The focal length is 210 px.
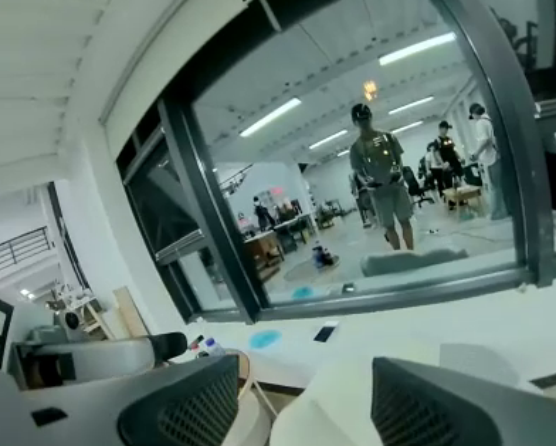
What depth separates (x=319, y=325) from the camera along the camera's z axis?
1039 millimetres

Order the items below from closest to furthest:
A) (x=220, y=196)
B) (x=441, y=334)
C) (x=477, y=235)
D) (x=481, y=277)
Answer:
(x=441, y=334) → (x=481, y=277) → (x=220, y=196) → (x=477, y=235)

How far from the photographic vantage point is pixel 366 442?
16.99 inches

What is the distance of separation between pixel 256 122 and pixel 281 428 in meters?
3.69

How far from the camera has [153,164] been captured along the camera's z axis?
1.64m

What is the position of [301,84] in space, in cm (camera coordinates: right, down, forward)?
(32.7, -219.9, 316.5)

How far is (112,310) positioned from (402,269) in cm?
315.7

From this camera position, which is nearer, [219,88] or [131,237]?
[131,237]

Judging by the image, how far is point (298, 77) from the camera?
118.09 inches

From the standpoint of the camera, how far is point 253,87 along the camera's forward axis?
292.6cm

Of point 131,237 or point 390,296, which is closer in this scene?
point 390,296

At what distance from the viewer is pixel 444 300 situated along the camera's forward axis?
763 millimetres

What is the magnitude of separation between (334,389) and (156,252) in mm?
1874

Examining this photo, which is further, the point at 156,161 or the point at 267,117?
the point at 267,117

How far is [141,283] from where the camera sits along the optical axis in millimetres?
1711

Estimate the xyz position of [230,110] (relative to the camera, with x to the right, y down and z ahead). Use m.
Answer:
(-0.774, -1.814, 3.318)

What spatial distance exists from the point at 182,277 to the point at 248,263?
0.94m

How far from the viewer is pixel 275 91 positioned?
3.22 m

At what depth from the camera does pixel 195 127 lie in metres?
1.48

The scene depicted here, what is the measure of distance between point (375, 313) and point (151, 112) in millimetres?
1933

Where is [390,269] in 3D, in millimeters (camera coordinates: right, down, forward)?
(775, 304, 1327)

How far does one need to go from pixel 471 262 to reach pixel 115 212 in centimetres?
270.2

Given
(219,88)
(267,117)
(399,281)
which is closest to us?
(399,281)
